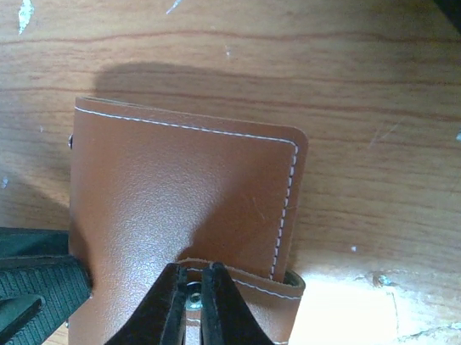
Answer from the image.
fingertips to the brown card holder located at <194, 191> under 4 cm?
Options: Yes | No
Yes
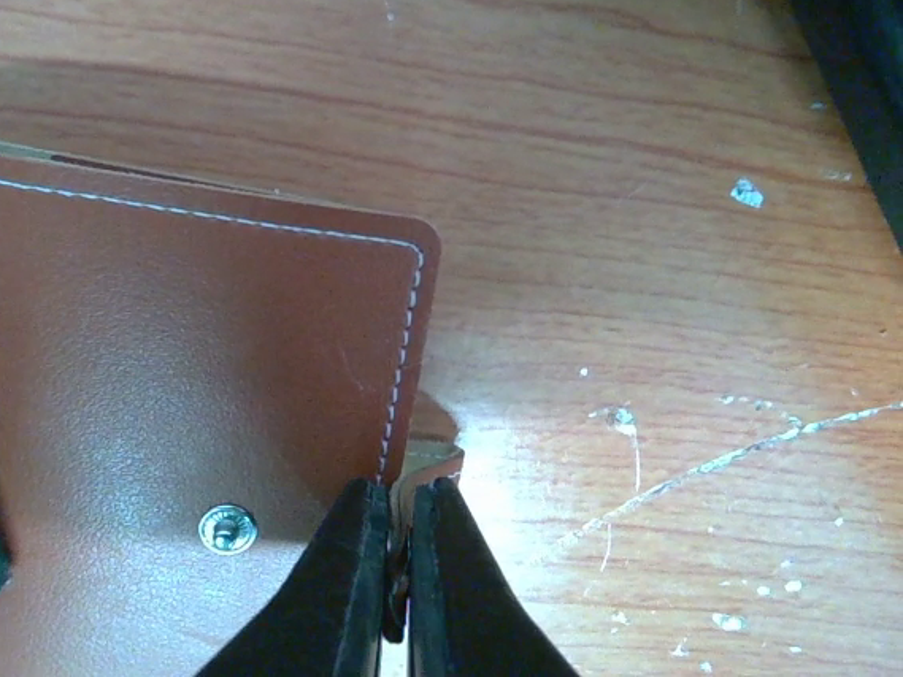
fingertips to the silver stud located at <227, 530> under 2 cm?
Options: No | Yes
No
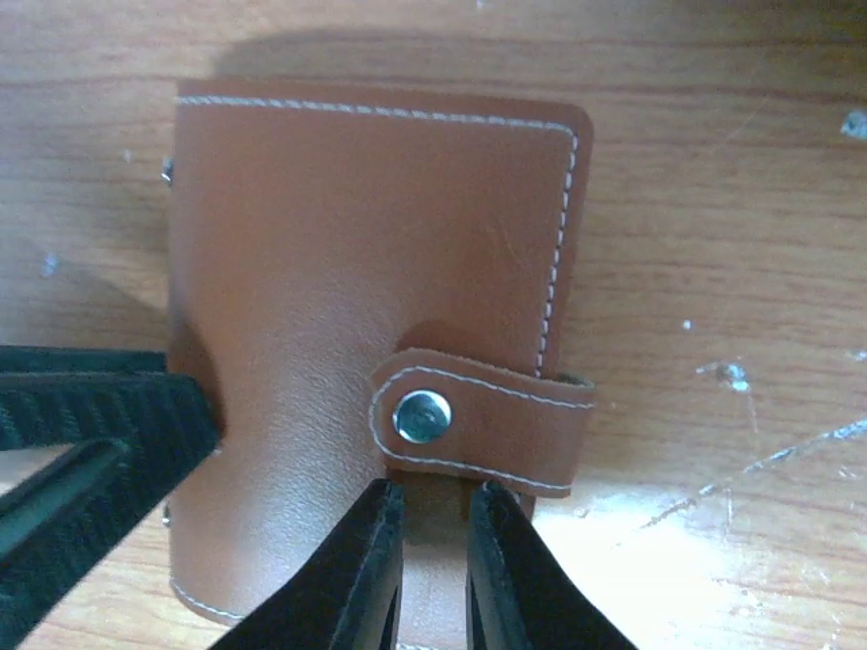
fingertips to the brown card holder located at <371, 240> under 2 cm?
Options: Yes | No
No
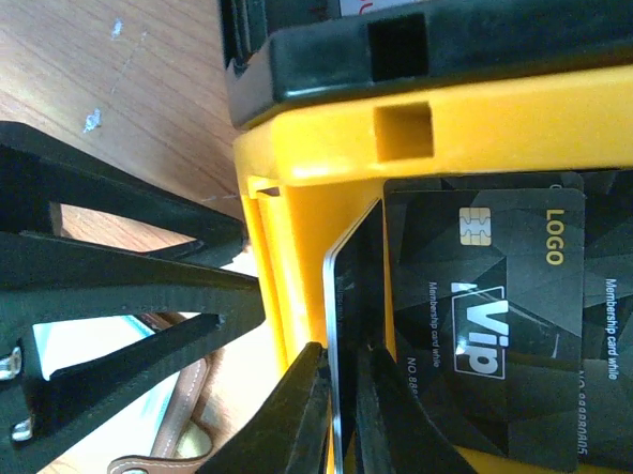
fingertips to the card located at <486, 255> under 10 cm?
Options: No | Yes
Yes
